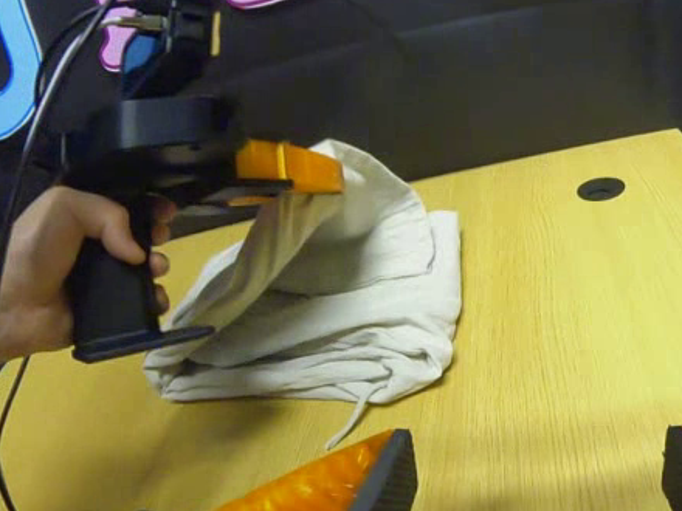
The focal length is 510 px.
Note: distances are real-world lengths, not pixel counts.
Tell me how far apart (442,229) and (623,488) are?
367 millimetres

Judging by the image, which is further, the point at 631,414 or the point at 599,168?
the point at 599,168

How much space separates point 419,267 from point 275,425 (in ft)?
0.70

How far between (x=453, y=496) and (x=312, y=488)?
200mm

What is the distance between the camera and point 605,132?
597 millimetres

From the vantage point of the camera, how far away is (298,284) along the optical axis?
0.50 meters

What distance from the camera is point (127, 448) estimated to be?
45.7 cm

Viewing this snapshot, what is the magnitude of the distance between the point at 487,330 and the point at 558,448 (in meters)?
0.15

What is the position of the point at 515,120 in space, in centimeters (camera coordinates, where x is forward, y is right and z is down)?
(61.1, 22.5, -20.7)

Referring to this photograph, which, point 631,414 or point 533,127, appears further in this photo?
point 533,127

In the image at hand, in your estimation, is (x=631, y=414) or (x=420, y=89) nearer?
(x=631, y=414)

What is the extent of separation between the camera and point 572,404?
0.963ft

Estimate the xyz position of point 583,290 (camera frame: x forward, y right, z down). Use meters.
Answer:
(0.385, 0.203, 0.036)

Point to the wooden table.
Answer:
(611, 338)

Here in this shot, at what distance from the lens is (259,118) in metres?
0.67

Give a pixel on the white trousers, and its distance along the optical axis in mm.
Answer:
(332, 299), 471 mm

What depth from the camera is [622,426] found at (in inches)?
10.18

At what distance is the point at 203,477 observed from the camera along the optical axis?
1.258 feet

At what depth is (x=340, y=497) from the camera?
11.6 centimetres
